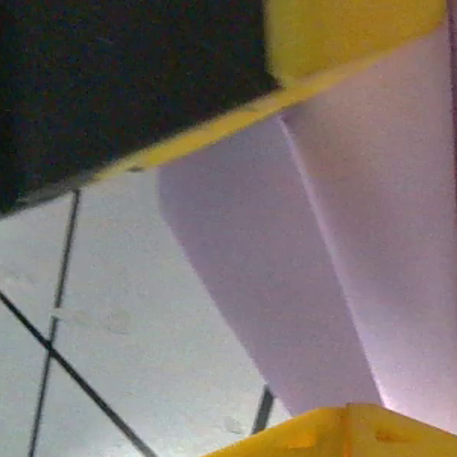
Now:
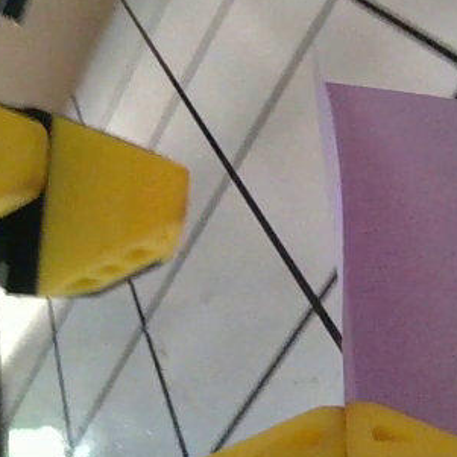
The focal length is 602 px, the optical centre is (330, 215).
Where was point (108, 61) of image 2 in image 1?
out of view
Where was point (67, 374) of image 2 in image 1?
out of view
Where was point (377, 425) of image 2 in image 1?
on the gripper
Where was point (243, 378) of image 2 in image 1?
[58, 207]
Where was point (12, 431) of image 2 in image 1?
out of view
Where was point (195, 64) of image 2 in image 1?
out of view
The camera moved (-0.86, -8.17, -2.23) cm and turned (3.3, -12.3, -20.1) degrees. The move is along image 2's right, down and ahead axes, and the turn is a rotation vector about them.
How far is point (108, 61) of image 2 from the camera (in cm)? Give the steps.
Same point in image 1: out of view, so can't triangulate
Depth ~ 49.4 cm
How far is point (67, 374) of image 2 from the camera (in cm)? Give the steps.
Same point in image 1: out of view, so can't triangulate
Depth ~ 38.7 cm
